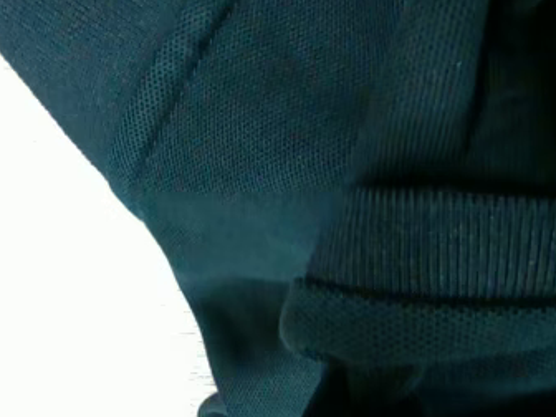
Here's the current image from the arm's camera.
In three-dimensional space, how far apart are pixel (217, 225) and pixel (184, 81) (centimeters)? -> 3.2 centimeters
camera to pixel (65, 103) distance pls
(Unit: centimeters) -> 11.8 centimeters
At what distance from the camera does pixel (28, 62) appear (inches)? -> 4.6 inches
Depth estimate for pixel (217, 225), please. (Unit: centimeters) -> 12.1 centimeters
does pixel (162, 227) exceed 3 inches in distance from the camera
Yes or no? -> yes
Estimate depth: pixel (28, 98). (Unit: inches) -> 5.9 inches
